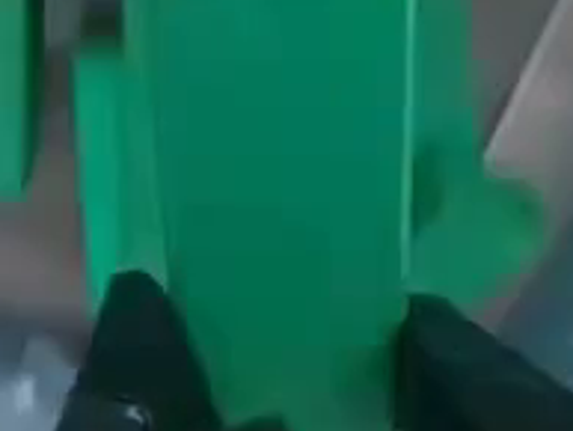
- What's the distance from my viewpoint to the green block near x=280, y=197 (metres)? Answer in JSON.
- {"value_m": 0.092}
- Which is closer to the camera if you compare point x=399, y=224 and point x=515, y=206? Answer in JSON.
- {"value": "point x=399, y=224"}
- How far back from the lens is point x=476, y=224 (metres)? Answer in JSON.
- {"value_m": 0.179}
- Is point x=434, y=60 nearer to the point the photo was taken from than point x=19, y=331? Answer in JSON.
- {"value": true}
